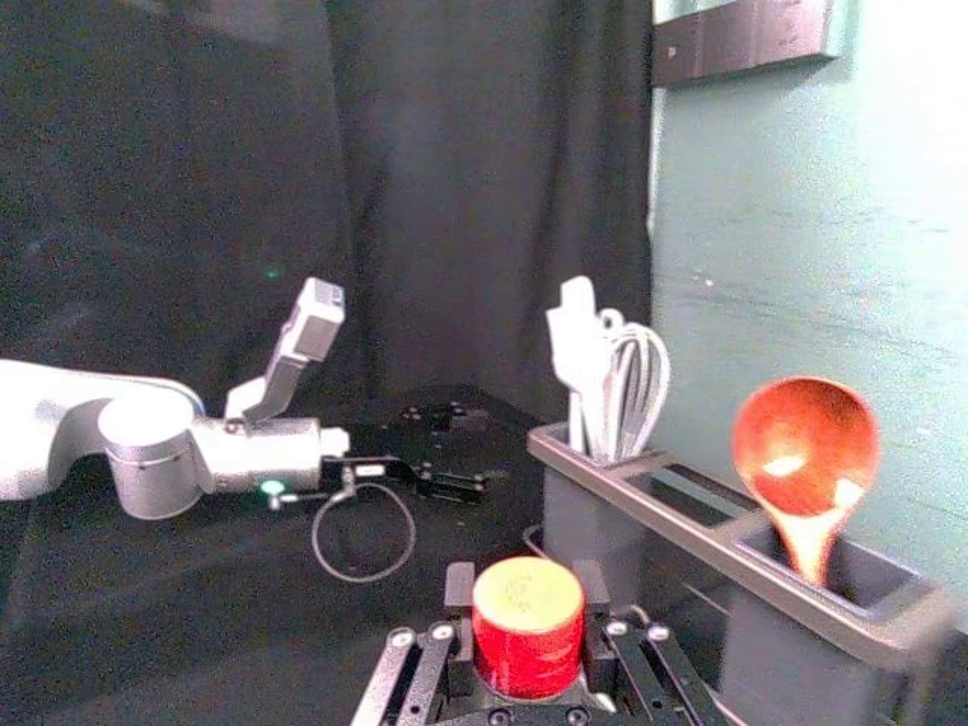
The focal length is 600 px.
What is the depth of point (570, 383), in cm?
37.4
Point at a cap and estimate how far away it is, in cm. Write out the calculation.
Pixel: (528, 626)
Opposite edges: (472, 628), (584, 628)
Apparent size = 584 - 472 = 112 px
Actual size ≈ 2.8 cm
Distance = focal length · actual size / apparent size = 600 · 2.8 / 112 = 15.0 cm
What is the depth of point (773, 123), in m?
0.794
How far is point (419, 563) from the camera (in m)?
0.528
